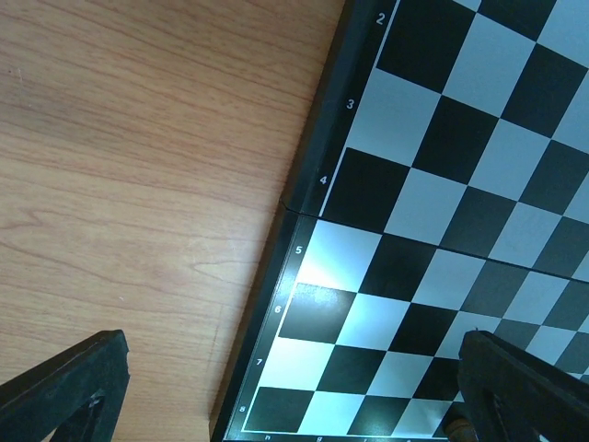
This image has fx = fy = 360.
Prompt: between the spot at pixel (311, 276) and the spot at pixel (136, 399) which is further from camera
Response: the spot at pixel (136, 399)

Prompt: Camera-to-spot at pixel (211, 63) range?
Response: 14.1 centimeters

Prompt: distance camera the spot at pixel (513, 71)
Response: 15.0 centimeters

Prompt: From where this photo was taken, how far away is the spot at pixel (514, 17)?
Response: 14.2 centimeters

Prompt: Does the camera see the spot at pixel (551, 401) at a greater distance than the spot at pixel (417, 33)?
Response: no

